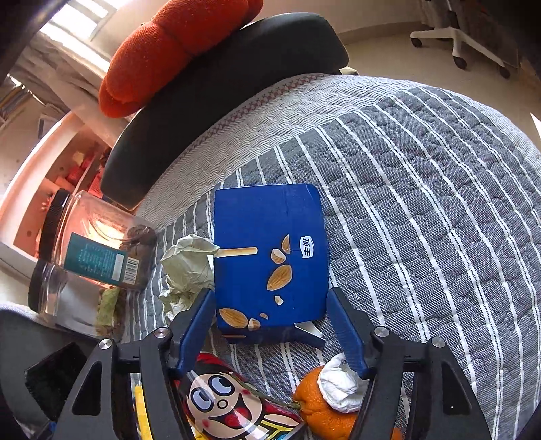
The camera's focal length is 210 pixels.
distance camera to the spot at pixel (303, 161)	0.162 m.
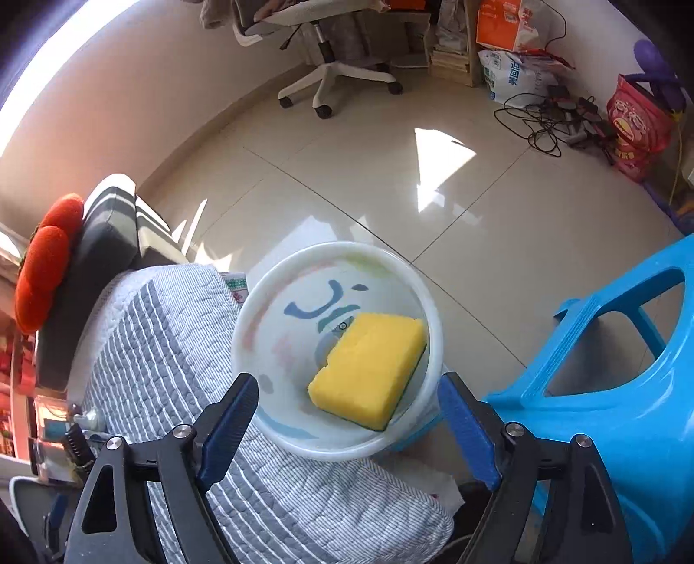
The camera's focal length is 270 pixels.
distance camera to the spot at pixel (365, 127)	0.780 m.
